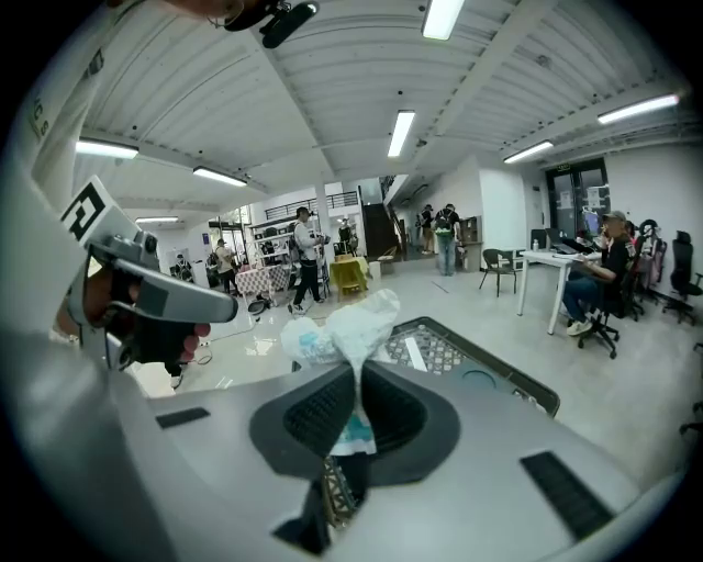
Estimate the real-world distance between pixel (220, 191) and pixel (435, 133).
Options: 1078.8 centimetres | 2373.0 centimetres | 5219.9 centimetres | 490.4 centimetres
490.4 centimetres
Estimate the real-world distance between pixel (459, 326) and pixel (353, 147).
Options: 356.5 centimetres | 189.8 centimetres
356.5 centimetres
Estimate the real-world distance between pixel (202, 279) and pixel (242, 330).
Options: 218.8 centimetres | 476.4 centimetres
476.4 centimetres
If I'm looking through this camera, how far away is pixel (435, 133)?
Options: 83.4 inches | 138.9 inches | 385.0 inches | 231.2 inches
83.4 inches
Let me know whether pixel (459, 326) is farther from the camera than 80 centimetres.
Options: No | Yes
Yes
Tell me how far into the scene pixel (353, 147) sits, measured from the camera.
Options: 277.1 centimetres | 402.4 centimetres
277.1 centimetres
